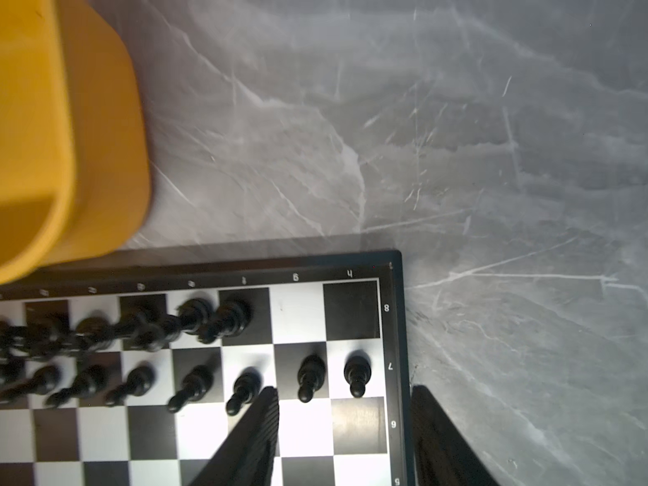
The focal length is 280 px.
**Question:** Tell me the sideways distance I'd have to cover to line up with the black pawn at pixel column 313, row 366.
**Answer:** 1.6cm left, roughly.

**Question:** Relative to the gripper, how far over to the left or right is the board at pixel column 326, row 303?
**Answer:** My estimate is 0.8cm left.

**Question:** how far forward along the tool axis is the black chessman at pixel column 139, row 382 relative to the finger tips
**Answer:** Close to 5.1cm.

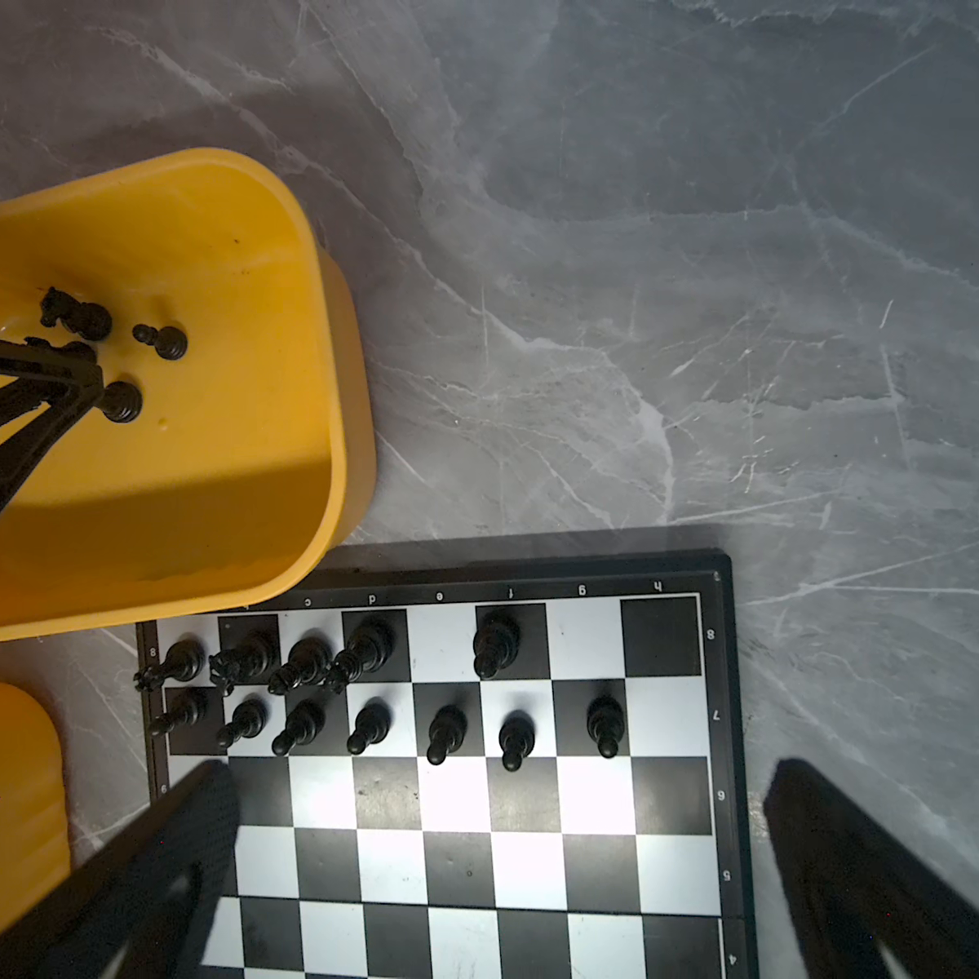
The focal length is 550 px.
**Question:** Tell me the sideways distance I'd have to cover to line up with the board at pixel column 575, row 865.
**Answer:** 3.5cm right, roughly.

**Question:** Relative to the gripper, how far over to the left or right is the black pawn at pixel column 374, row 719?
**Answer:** My estimate is 5.4cm left.

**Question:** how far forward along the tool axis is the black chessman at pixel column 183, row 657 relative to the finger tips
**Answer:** Close to 13.5cm.

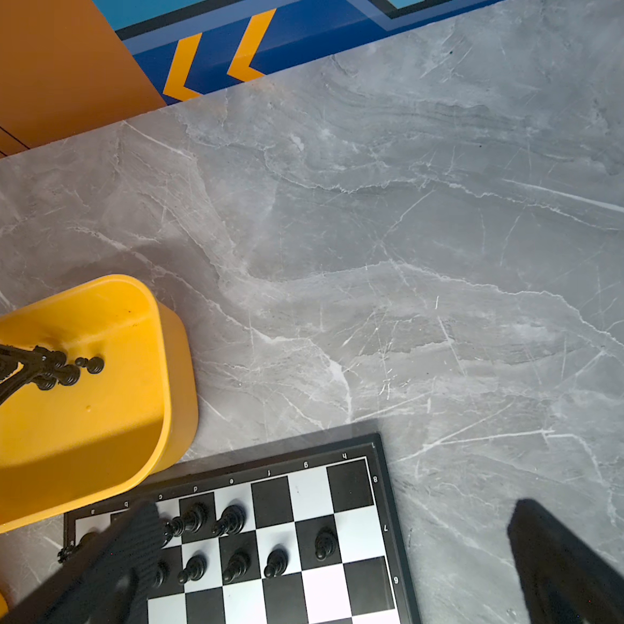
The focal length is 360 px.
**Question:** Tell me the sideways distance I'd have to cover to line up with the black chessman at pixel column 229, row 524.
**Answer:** 7.6cm left, roughly.

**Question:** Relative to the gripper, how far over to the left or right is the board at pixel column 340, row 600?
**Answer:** My estimate is 0.7cm right.

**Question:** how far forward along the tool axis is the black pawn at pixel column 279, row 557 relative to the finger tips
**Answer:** Close to 10.3cm.

